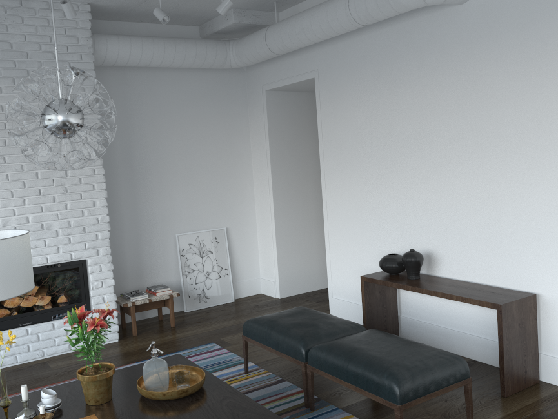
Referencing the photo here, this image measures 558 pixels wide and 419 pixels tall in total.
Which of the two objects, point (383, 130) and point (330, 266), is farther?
point (330, 266)

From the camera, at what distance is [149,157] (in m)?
6.26

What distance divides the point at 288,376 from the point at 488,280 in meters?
1.66

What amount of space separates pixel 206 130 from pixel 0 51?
7.84 ft

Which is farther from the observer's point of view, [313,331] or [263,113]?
[263,113]

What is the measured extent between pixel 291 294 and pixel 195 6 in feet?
11.2

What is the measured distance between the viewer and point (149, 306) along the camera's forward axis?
5935 millimetres

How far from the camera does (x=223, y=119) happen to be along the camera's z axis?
22.1 feet

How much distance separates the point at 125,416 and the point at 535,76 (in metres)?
3.27

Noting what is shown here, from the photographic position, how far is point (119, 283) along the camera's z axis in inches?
241

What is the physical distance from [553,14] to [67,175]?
4.12 m

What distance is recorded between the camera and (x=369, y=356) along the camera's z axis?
11.1 ft

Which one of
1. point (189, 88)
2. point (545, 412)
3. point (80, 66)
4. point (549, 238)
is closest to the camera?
point (545, 412)

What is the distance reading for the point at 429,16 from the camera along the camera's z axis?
448 centimetres

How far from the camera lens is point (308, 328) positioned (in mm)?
4009

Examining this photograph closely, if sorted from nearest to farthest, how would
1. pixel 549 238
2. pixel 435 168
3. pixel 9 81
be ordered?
pixel 549 238
pixel 435 168
pixel 9 81

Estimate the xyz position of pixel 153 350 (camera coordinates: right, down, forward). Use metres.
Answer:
(-0.70, 0.79, 3.20)

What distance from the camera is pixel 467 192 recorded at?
14.3ft

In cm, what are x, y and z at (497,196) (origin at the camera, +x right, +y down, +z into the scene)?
(157, -9, 416)

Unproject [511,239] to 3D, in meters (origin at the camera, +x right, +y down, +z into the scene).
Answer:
(1.65, 0.21, 4.11)

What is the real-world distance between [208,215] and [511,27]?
389 centimetres

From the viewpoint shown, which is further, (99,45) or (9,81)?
(99,45)

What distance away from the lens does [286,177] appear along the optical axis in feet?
22.2
